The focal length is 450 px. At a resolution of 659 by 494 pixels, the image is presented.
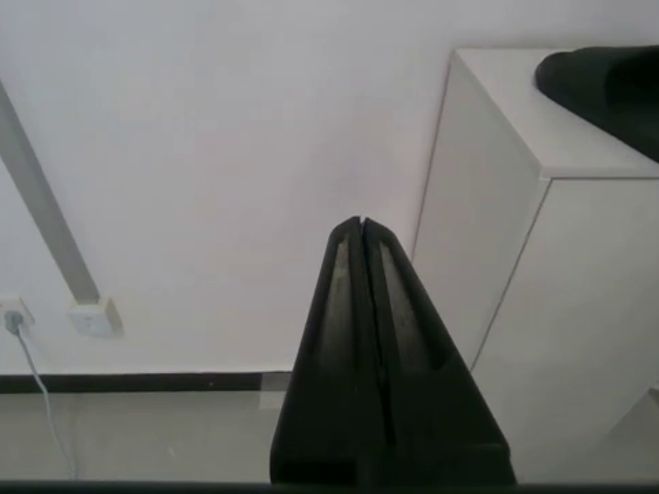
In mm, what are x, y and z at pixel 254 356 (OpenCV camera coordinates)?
(-134, 195, 794)

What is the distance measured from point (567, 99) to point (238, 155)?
1.157 ft

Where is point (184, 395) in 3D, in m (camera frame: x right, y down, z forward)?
(-0.275, 0.283, 0.839)

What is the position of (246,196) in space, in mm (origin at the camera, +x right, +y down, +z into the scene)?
(-108, -65, 579)

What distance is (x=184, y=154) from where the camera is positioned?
0.535 meters

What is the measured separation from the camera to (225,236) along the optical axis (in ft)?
2.025

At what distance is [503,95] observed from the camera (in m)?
0.378

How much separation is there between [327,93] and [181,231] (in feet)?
0.886

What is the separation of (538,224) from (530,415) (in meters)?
0.323

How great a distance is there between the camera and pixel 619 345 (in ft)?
1.434

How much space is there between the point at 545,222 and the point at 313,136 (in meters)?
0.298

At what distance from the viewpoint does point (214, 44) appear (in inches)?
18.14

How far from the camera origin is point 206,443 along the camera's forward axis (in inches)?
31.07

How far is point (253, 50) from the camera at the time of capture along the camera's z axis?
46.7cm

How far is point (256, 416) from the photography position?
825mm

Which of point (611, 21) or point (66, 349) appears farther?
point (66, 349)

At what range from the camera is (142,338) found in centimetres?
74.4

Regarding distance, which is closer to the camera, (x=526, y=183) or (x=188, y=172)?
(x=526, y=183)

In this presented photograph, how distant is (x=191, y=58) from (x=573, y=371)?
20.34 inches

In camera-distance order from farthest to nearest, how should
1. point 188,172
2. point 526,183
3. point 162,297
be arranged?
1. point 162,297
2. point 188,172
3. point 526,183

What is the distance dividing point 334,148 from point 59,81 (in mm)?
307

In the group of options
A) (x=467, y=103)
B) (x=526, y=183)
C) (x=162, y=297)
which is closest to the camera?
(x=526, y=183)

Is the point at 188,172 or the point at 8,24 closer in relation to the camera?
the point at 8,24
